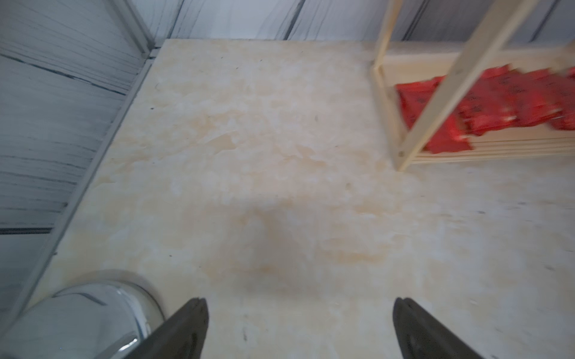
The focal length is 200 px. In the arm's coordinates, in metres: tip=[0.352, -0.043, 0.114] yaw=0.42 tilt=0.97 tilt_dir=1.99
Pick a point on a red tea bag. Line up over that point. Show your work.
Red tea bag: pixel (448, 140)
Where the gripper would land: (294, 305)
Error right in the picture ≈ 0.170 m
Error up in the picture ≈ 0.151 m
Picture right, in the arm's axes = (cos(yaw), sin(yaw)) = (cos(0.42), sin(0.42)) = (0.913, 0.408)
Picture up, in the arm's axes = (-sin(yaw), cos(yaw)) = (-0.408, 0.913)
Move = error right · picture right + error up · picture up = 0.170 · (0.913, 0.408) + 0.151 · (-0.408, 0.913) = (0.094, 0.207) m
Goal = tip + move = (0.352, -0.043) + (0.094, 0.207) = (0.446, 0.164) m
Distance to move = √(0.094² + 0.207²) = 0.227 m
Lined up before the move (within 0.02 m)? 0.227 ≥ 0.02, so no
